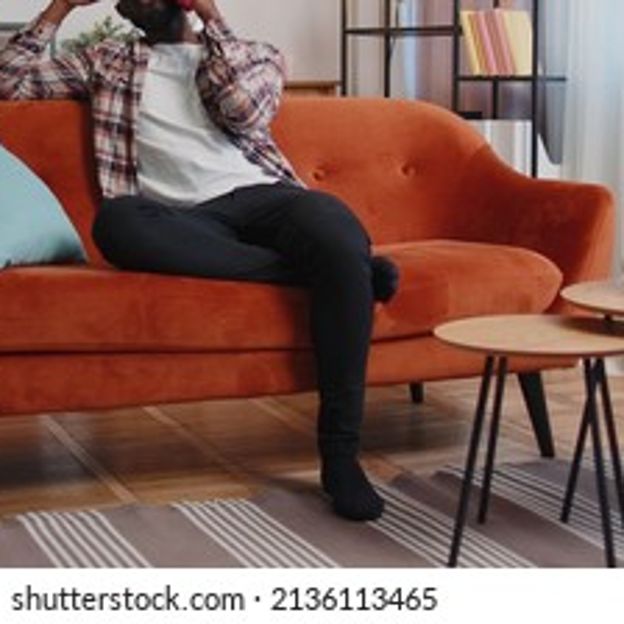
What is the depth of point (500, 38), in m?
4.320
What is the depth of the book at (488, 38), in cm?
433.6
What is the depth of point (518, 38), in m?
4.324
